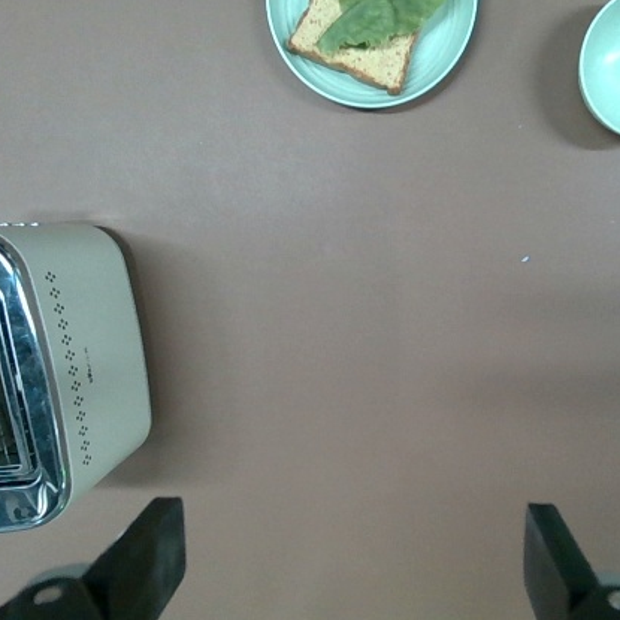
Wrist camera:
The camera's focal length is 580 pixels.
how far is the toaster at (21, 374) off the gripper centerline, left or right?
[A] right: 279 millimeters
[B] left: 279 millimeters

[B] left: 279 millimeters

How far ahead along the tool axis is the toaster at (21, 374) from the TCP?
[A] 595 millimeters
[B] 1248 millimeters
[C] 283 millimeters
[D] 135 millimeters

[C] 283 millimeters

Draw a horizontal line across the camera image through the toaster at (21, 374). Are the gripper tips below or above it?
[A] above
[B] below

[B] below

